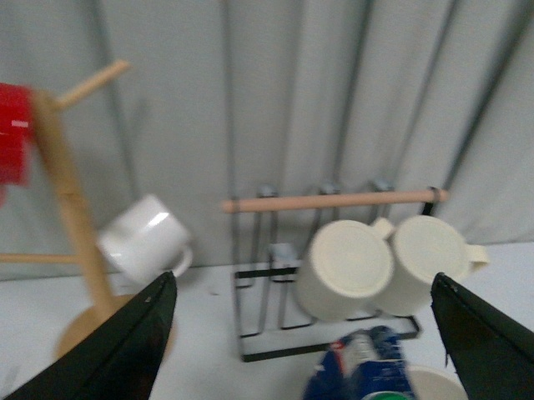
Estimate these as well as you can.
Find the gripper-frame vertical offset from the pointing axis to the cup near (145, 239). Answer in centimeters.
down by 11.3 cm
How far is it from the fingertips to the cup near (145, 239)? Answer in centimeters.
approx. 24.1 cm
